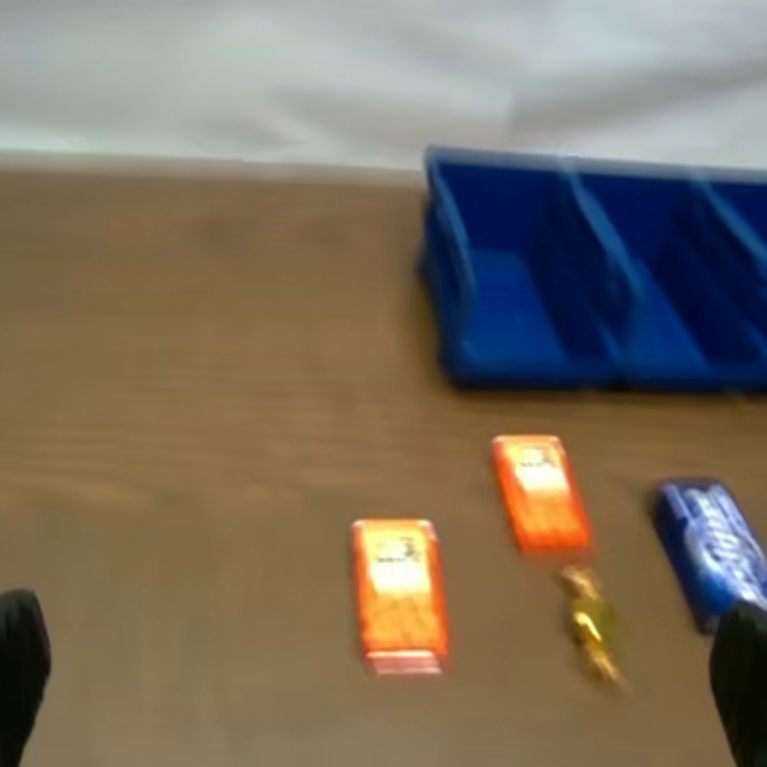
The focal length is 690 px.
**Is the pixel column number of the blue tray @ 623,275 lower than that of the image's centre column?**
no

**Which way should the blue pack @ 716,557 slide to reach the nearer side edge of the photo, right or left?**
right

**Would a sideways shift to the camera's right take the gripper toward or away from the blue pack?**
toward

